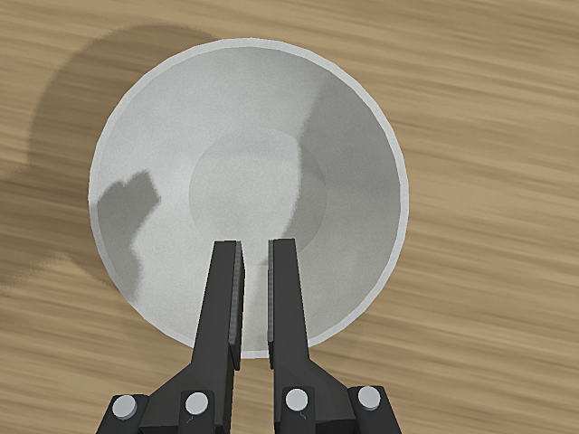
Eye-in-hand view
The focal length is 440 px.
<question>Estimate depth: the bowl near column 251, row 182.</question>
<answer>19.9 cm</answer>
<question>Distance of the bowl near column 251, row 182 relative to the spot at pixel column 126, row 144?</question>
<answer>5.5 cm</answer>
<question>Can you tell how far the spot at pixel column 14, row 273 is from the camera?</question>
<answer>21.2 cm</answer>
